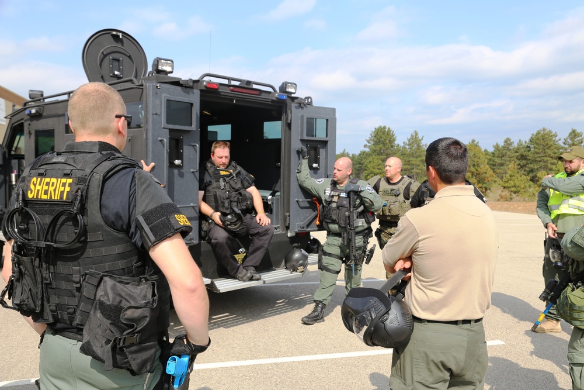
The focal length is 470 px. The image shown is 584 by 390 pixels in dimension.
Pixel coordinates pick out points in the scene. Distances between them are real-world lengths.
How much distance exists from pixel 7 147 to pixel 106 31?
2.57 m

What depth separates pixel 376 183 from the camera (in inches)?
262

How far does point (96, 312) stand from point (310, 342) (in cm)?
335

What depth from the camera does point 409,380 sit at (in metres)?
2.30

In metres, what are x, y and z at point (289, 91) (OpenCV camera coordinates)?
(-0.03, -1.27, 5.78)

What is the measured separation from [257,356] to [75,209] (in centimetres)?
303

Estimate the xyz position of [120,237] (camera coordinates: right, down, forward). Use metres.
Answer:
(-0.64, 0.16, 1.76)

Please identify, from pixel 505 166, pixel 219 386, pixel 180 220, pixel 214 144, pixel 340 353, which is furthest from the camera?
pixel 505 166

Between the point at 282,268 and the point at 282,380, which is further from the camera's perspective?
the point at 282,268

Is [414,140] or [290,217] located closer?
[290,217]

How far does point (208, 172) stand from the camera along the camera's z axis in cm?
560

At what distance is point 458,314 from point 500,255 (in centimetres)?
853

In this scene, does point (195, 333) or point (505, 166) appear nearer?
point (195, 333)

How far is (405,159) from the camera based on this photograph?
5159 cm

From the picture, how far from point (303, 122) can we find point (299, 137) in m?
0.20

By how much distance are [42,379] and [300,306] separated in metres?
4.46

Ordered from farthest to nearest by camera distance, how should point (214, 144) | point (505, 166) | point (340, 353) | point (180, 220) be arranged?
point (505, 166), point (214, 144), point (340, 353), point (180, 220)

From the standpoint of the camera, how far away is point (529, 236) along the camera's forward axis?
1314 centimetres

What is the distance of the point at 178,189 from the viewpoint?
4.74 meters

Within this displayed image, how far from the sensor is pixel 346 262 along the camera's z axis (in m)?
5.72

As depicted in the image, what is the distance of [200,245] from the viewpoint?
16.7 feet

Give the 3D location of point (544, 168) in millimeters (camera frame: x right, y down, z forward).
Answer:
(22437, -2386, 41656)

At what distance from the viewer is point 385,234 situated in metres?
6.42
